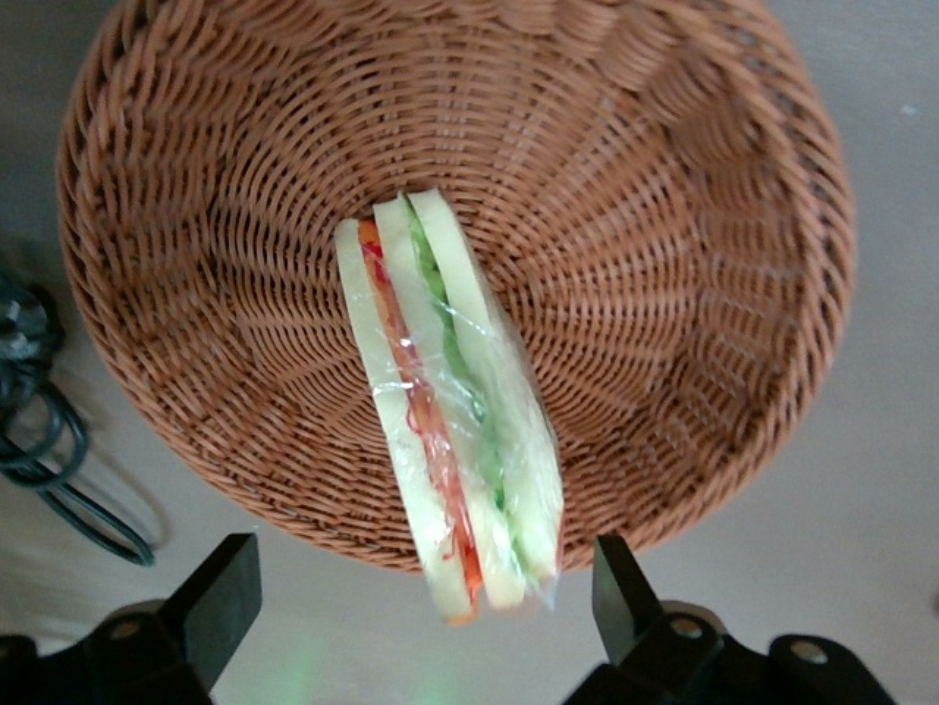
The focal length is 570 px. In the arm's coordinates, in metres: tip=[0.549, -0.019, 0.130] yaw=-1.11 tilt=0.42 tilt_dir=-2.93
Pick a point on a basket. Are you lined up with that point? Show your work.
Basket: at (669, 221)
Going straight down, the gripper lands at: (448, 453)
Error right in the picture ≈ 0.079 m
Error up in the picture ≈ 0.057 m
Picture right, in the arm's axes = (cos(yaw), sin(yaw)) = (cos(-1.11), sin(-1.11)) = (0.445, -0.896)
Picture up, in the arm's axes = (-sin(yaw), cos(yaw)) = (0.896, 0.445)
Move = error right * picture right + error up * picture up = 0.079 * (0.445, -0.896) + 0.057 * (0.896, 0.445) = (0.086, -0.045) m
Target = tip + move = (0.549, -0.019) + (0.086, -0.045) = (0.635, -0.064) m
Distance to move = sqrt(0.086^2 + (-0.045)^2) = 0.097 m
Lined up (within 0.02 m)? 0.097 >= 0.02, so no
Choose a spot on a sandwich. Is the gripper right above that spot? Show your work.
Sandwich: at (449, 414)
Going straight down, the gripper lands at: (448, 453)
Error right in the picture ≈ 0.000 m
Error up in the picture ≈ 0.010 m
Picture right, in the arm's axes = (cos(yaw), sin(yaw)) = (cos(-1.11), sin(-1.11)) = (0.445, -0.896)
Picture up, in the arm's axes = (-sin(yaw), cos(yaw)) = (0.896, 0.445)
Move = error right * picture right + error up * picture up = 0.000 * (0.445, -0.896) + 0.010 * (0.896, 0.445) = (0.009, 0.004) m
Target = tip + move = (0.549, -0.019) + (0.009, 0.004) = (0.558, -0.015) m
Distance to move = sqrt(0.009^2 + 0.004^2) = 0.010 m
Lined up (within 0.02 m)? 0.010 < 0.02, so yes
